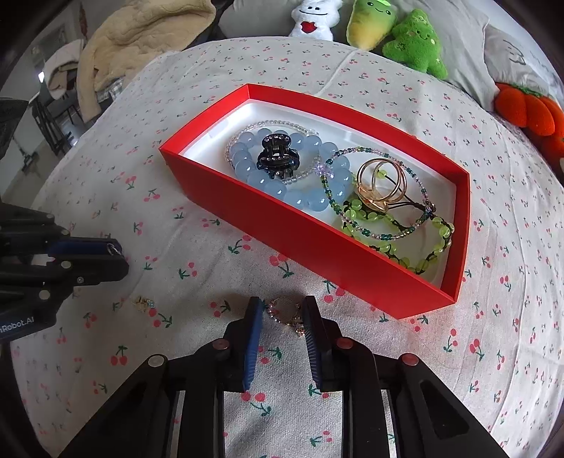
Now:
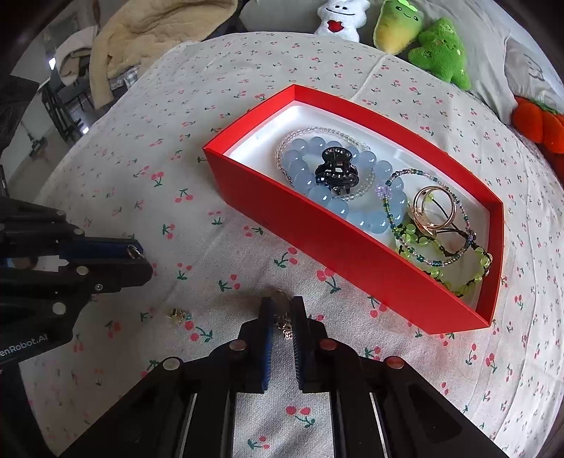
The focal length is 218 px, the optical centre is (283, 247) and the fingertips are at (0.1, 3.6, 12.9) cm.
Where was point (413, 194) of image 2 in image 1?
[357, 170]
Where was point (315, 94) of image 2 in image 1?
[270, 91]
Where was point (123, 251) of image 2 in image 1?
[103, 249]
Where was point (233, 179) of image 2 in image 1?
[188, 175]
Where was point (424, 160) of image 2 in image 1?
[378, 139]
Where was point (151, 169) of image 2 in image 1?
[126, 174]
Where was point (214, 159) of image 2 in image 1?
[170, 158]
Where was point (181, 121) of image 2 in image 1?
[155, 129]
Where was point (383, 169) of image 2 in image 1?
[327, 150]
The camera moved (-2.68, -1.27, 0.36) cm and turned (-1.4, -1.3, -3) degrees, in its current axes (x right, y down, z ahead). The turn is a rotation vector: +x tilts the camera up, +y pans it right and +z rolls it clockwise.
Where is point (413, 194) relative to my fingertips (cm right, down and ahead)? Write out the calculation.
In image 1: (357, 170)
Lens distortion: too large to triangulate
Depth by eye: about 11.5 cm
Right of the camera: about 8.1 cm
Down from the camera: about -3.3 cm
From the fingertips = (right, down, depth) - fingertips = (8.1, -3.3, 11.5) - (0.1, 3.6, 12.9) = (8.0, -6.9, -1.4) cm
Would the fingertips close on that exact spot? no
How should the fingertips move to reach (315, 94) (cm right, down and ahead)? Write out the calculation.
In image 1: (270, 91)
Lens distortion: too large to triangulate
Depth by eye: about 12.9 cm
Right of the camera: about 2.4 cm
Down from the camera: about -11.2 cm
From the fingertips = (right, down, depth) - fingertips = (2.4, -11.2, 12.9) - (0.1, 3.6, 12.9) = (2.3, -14.8, 0.0) cm
Would the fingertips close on that exact spot? no
